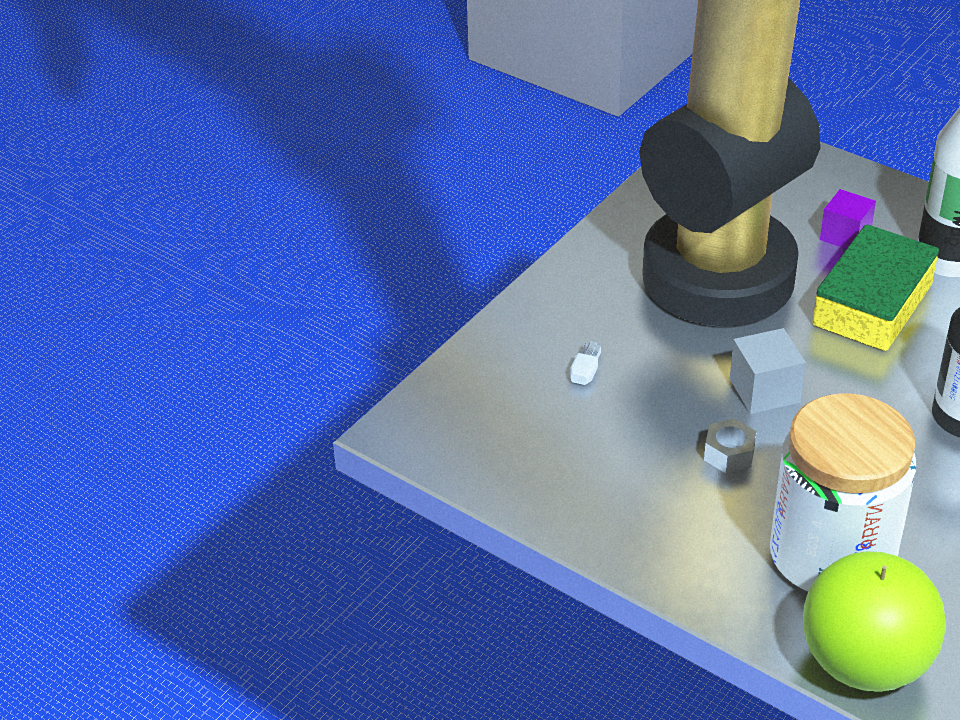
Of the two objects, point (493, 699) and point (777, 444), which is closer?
point (777, 444)

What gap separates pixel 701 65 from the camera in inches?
45.92

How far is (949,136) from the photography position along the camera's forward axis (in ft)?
4.096

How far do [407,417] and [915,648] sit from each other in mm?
396

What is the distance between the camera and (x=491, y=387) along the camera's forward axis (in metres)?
1.235

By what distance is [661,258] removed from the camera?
50.49 inches

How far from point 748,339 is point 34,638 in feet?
3.401

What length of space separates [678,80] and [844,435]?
5.739ft

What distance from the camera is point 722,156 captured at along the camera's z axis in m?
1.175

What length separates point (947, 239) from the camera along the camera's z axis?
1.292 m

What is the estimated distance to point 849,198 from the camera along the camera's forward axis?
52.72 inches

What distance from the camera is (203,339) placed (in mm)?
2284

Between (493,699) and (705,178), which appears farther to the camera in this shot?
(493,699)

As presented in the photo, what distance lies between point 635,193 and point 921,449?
1.128ft

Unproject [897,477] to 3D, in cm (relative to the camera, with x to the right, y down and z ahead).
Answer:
(24.6, 6.9, 101.9)

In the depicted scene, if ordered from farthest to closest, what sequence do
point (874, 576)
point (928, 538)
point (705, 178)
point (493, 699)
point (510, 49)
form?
point (510, 49) → point (493, 699) → point (705, 178) → point (928, 538) → point (874, 576)

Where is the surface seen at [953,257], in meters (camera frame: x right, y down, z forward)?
(0.356, -0.077, 1.300)
